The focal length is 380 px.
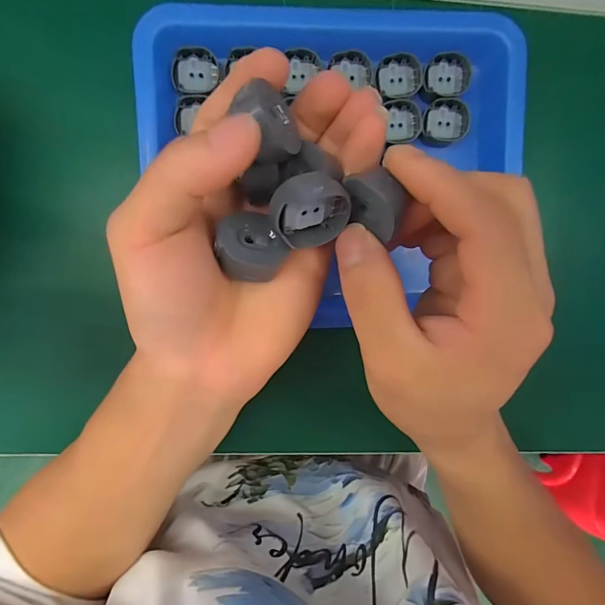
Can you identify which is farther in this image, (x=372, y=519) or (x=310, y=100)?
(x=372, y=519)

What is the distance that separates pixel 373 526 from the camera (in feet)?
0.815

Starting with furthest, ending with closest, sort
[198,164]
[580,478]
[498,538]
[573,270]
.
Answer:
[580,478], [573,270], [498,538], [198,164]

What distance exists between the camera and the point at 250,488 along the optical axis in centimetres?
28.6

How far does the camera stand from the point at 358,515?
262mm

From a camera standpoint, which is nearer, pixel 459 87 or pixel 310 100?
pixel 310 100

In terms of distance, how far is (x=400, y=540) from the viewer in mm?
228

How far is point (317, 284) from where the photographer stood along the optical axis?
0.553 ft

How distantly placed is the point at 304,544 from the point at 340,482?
49mm

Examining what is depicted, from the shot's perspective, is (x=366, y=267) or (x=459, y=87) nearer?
(x=366, y=267)

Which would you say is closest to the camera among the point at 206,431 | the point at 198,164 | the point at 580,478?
the point at 198,164

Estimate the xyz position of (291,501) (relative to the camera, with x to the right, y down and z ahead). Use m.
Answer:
(-0.008, 0.147, 0.282)

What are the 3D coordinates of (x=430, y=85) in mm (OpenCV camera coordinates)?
(78, -133, 234)

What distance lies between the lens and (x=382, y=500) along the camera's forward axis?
254 millimetres

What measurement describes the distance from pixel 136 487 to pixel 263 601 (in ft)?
0.265

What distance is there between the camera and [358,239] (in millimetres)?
149

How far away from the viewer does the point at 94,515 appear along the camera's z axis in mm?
190

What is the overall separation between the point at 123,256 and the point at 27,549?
19.0 centimetres

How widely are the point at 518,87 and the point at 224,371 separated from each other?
0.230 meters

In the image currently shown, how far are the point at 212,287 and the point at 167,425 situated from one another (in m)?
0.069

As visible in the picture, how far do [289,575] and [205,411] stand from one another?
137 mm

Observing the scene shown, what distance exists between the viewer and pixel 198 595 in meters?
0.177

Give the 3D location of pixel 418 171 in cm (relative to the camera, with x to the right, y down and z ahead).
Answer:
(4.0, -4.6, 13.3)
